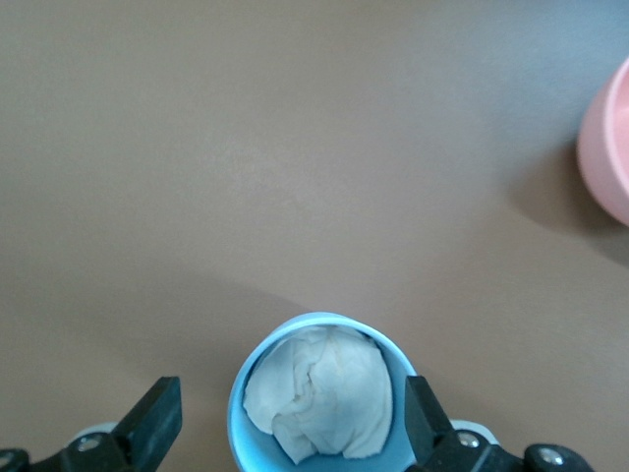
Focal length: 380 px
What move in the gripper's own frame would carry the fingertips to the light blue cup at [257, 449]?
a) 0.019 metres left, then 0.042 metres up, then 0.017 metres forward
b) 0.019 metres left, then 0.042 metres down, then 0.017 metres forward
b
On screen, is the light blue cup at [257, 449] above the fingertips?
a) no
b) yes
a
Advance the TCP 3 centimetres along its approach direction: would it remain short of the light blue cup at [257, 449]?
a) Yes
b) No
b
